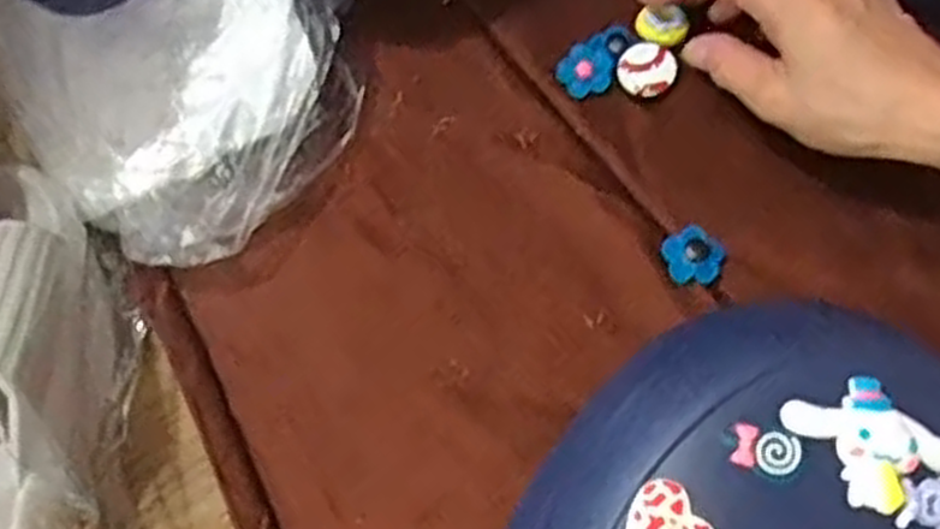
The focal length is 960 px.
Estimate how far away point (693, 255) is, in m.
0.40
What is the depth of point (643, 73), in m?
0.43
